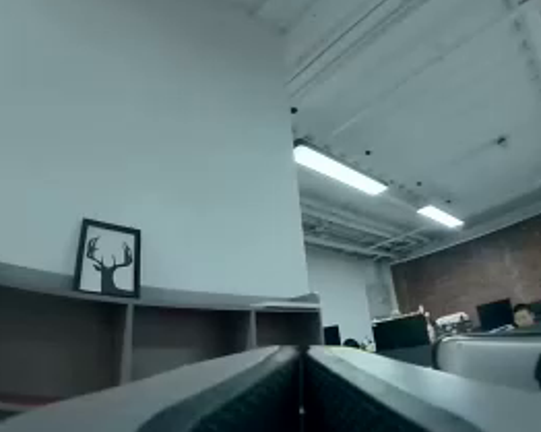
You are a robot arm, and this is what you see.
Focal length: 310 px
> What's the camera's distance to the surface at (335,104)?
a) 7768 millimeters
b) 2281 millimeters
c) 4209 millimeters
b
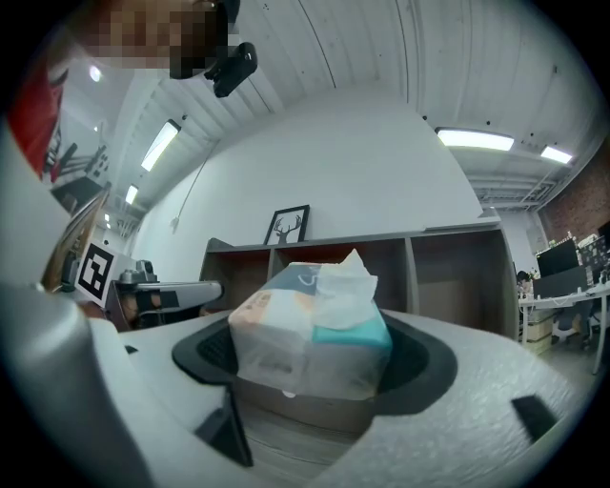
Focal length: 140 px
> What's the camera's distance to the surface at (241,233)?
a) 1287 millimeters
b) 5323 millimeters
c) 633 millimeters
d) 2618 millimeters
c
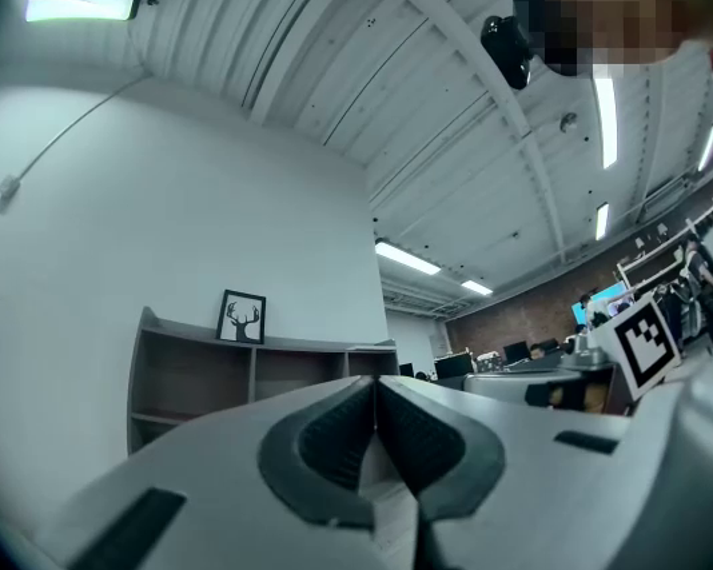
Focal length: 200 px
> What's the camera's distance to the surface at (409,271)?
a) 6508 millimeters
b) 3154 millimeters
b
